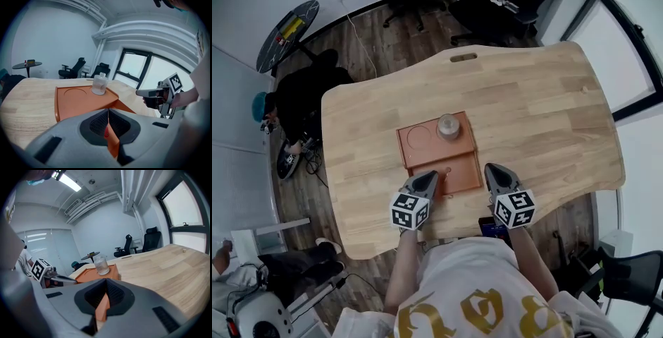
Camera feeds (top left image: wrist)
Prompt: Width of the jar near (99, 84) please.
Response: 5.6 centimetres

Prompt: Measure longest side of the jar near (99, 84).
Response: 9.3 centimetres

Prompt: Of the jar near (99, 84) and the box near (79, 101), which has the smaller depth?
Response: the box

